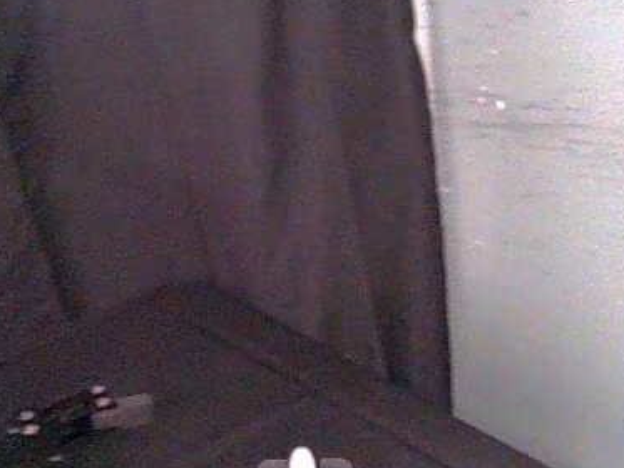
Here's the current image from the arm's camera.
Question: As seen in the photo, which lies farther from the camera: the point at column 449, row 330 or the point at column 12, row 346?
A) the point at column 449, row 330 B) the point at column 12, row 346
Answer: A)

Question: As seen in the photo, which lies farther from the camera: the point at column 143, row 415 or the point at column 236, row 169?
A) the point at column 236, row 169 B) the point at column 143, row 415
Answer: A)

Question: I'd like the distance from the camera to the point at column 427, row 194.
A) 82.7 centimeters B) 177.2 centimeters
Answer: A)

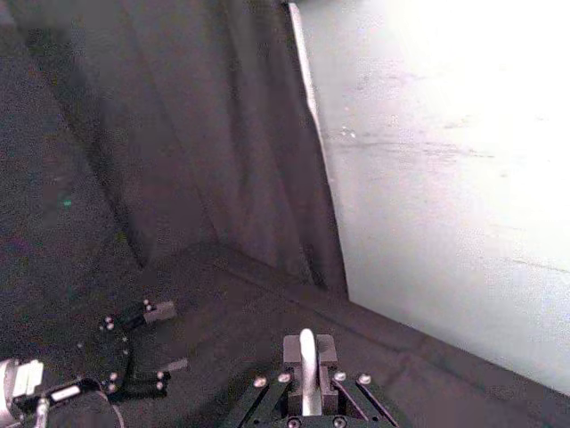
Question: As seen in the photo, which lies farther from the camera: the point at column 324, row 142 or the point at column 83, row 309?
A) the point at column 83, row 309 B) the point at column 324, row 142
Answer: B)

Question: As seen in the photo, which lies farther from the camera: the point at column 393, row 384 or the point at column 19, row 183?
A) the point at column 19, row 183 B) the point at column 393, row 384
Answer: A)

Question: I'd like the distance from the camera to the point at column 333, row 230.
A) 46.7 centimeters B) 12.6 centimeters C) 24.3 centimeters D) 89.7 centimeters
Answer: D)

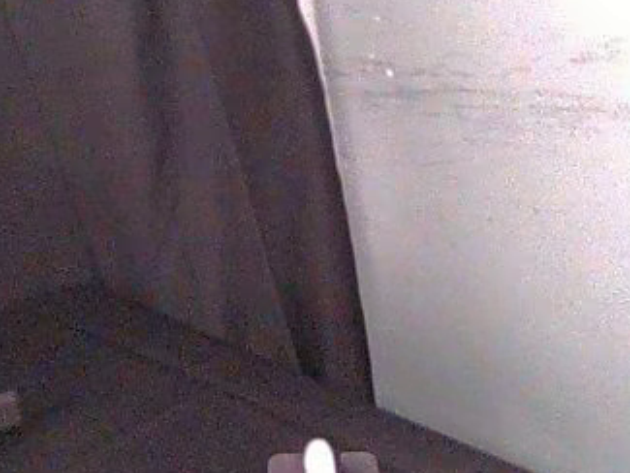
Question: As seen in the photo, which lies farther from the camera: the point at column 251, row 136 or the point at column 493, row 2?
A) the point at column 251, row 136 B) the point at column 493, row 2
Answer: A)

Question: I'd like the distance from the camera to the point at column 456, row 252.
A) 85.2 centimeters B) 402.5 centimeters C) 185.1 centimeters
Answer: A)

